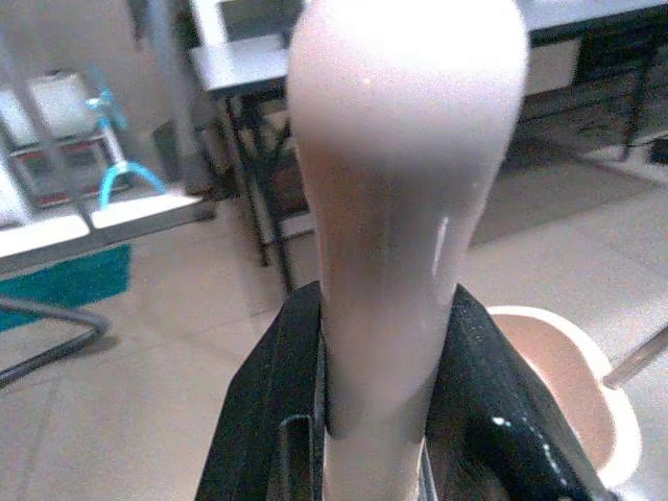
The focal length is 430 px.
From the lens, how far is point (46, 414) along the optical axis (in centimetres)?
95.0

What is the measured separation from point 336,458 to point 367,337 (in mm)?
37

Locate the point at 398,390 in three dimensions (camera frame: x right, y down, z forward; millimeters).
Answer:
(9, 23, 68)

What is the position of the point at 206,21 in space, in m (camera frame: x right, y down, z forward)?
(-0.326, -0.557, 1.045)

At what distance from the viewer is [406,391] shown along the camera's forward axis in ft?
0.226

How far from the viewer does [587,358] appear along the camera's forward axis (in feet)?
1.664

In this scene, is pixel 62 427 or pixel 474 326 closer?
pixel 474 326

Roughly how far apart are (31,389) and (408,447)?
1227 mm

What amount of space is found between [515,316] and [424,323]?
0.566 meters

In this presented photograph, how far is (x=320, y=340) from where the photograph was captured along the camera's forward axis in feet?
0.222

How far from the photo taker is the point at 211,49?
3.005 feet

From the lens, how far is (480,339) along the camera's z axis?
0.066 meters

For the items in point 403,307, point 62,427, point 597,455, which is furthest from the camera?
point 62,427

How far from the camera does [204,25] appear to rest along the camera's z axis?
1044 mm

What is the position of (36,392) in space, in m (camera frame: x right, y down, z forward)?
(-0.712, 0.340, 1.001)

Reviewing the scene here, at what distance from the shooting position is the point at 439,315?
0.063m

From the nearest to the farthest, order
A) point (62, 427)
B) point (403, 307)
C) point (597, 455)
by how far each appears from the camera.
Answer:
point (403, 307)
point (597, 455)
point (62, 427)

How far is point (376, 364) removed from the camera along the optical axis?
0.065 metres

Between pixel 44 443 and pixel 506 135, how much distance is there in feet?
3.743

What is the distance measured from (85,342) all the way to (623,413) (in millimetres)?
1150
